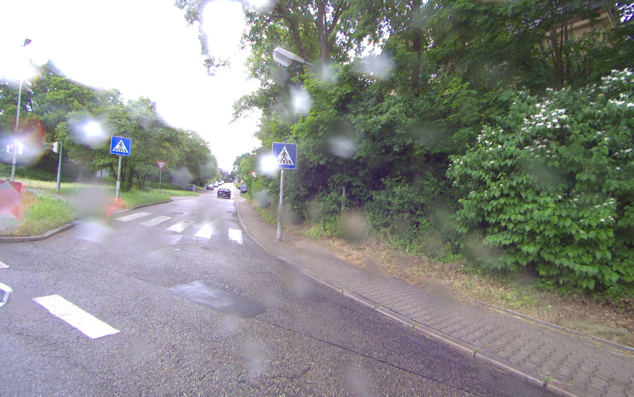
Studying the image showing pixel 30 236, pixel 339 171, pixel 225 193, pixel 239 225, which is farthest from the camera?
pixel 225 193

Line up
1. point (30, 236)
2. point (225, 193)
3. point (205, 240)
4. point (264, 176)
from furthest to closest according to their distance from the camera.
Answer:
point (225, 193) > point (264, 176) > point (205, 240) > point (30, 236)

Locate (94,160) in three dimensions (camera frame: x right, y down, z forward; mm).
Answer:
(-12924, -2572, 18772)

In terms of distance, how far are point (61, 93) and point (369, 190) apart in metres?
41.5

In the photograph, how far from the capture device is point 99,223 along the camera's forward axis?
34.0 feet

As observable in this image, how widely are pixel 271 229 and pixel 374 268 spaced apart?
7.07 metres

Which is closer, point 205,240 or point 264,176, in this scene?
point 205,240

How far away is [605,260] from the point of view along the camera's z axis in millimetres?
5075

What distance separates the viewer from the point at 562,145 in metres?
5.42

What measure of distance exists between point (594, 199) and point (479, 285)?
7.80ft

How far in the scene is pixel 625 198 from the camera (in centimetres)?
509

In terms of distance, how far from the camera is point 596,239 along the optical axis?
4.89m

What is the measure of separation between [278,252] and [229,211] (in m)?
14.5

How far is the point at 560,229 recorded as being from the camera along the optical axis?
5242 mm

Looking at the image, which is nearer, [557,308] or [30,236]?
[557,308]

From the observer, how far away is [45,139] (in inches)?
1430

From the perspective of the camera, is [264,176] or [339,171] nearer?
[339,171]

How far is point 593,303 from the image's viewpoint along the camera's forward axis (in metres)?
5.25

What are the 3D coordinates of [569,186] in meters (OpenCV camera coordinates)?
(4.12, -0.33, 5.35)

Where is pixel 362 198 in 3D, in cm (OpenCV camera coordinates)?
(147, -27, 1090)

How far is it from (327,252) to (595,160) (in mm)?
6310

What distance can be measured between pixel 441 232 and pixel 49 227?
930cm

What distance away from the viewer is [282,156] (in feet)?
35.9
